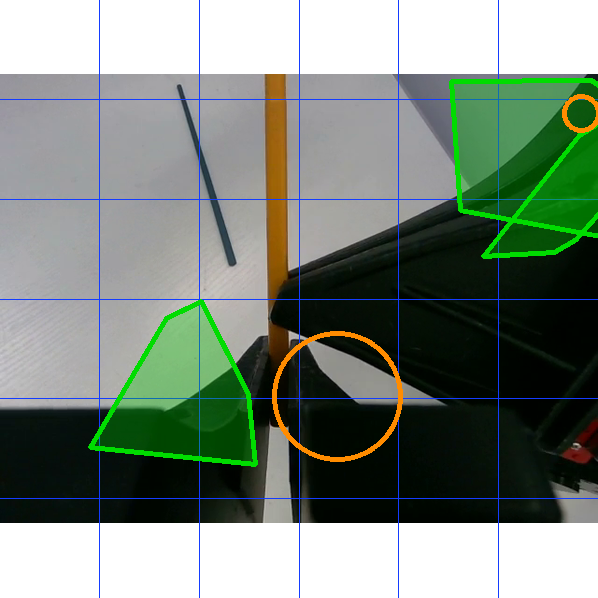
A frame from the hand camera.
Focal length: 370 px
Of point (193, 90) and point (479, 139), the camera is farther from point (479, 139).
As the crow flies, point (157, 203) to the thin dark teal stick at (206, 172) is 0.057 m.
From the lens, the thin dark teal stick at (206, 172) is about 0.350 m away.
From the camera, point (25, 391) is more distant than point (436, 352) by 0.169 m.
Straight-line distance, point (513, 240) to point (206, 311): 0.282 m.
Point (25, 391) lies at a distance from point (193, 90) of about 0.309 m.
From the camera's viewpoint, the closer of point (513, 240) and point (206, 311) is point (513, 240).
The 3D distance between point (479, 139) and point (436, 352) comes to 0.533 m.
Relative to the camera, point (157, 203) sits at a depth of 0.328 m.
